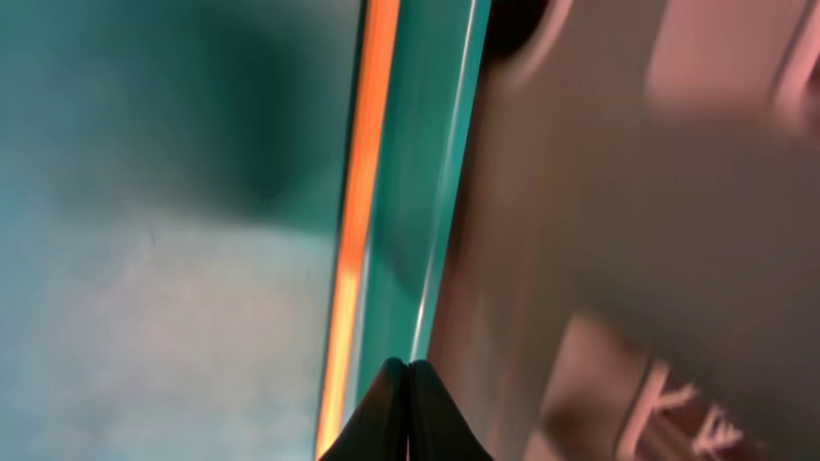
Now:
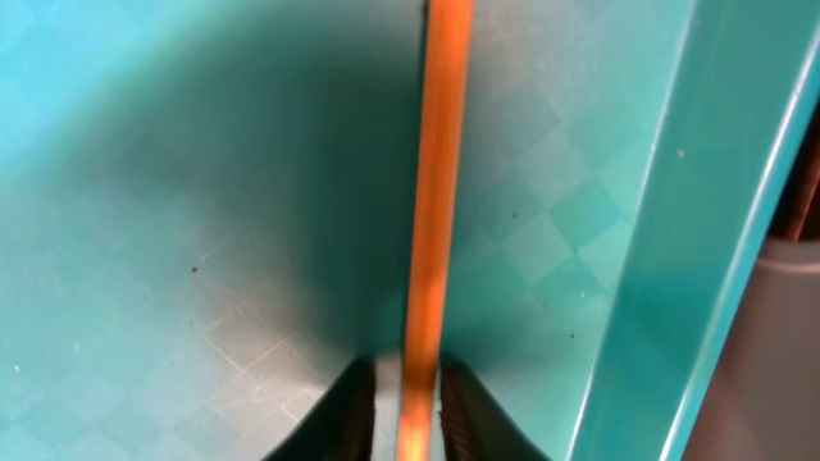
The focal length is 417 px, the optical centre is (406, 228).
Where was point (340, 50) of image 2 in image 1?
out of view
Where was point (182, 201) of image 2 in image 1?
out of view
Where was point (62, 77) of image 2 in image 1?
out of view
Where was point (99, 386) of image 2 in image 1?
out of view
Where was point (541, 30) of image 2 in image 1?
out of view
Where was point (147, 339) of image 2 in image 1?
out of view
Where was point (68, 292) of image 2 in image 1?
out of view
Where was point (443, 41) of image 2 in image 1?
out of view
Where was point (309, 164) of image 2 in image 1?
out of view
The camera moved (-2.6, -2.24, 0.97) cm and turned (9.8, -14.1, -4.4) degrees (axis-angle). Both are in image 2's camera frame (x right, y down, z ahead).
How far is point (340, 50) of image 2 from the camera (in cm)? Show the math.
Match in image 1: out of view, so can't triangulate
Depth by eye ≈ 7.7 cm
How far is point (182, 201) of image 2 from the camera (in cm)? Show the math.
Match in image 1: out of view, so can't triangulate
Depth by eye ≈ 8.4 cm
